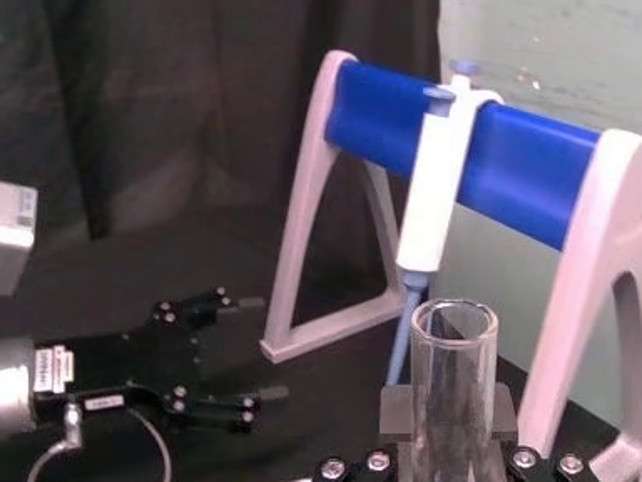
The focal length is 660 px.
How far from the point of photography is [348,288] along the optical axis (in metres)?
0.727

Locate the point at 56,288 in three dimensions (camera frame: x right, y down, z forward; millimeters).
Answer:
(-283, 50, 748)

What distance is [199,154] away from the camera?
0.878m

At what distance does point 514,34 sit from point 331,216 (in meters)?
0.375

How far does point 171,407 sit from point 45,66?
0.471 m

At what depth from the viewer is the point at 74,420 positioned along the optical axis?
16.22 inches

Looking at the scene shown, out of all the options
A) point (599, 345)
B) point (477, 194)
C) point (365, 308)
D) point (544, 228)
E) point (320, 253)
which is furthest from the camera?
point (599, 345)

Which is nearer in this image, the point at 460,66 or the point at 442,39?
the point at 460,66

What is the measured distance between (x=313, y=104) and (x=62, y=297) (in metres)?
0.365

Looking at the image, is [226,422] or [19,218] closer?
[19,218]

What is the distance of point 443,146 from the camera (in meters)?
0.398

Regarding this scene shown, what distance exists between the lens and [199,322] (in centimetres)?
48.4

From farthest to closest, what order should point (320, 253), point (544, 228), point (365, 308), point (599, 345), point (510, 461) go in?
point (599, 345), point (320, 253), point (365, 308), point (544, 228), point (510, 461)

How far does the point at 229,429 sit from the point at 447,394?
1.074 feet

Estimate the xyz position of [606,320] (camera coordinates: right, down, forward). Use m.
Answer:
(0.385, 0.108, 0.861)

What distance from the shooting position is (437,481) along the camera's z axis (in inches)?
5.48

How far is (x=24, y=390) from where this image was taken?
40.4 centimetres

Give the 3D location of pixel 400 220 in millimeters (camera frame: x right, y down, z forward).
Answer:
(117, -31, 954)

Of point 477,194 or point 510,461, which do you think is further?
point 477,194

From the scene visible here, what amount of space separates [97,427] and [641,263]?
0.425 meters

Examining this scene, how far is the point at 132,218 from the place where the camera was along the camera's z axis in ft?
2.862

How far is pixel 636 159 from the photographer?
32.3 centimetres

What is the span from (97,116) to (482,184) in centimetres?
53.9
